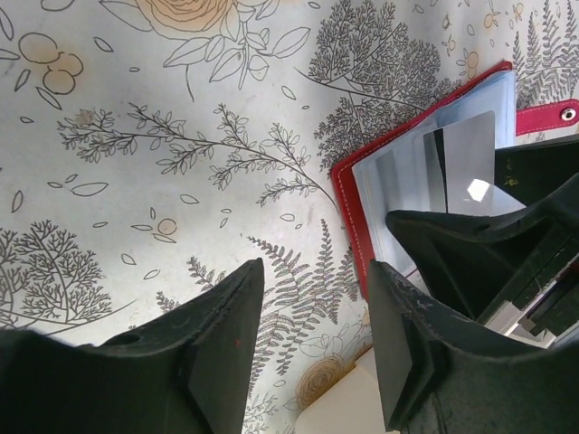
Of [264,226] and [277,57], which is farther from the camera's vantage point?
[264,226]

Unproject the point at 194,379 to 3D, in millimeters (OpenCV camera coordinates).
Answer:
(-17, 29, 70)

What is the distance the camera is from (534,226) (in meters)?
0.122

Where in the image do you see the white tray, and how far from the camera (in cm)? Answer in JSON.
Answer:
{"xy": [336, 411], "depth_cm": 24.6}

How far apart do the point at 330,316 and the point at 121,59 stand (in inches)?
6.95

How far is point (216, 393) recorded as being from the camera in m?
0.085

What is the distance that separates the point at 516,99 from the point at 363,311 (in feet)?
0.617

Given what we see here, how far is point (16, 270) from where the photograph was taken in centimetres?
13.9

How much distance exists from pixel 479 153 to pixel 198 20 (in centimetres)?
18.4

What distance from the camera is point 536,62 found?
0.271 m

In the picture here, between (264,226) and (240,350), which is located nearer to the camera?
(240,350)

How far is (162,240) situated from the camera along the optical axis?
0.164m

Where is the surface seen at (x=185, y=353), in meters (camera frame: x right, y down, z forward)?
(-0.017, 0.023, 0.067)

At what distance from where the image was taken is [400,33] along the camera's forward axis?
7.59 inches

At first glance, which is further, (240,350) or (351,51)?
(351,51)

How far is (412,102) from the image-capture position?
21.5 centimetres

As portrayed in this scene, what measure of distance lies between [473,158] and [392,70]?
0.084 metres

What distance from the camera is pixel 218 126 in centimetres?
15.9
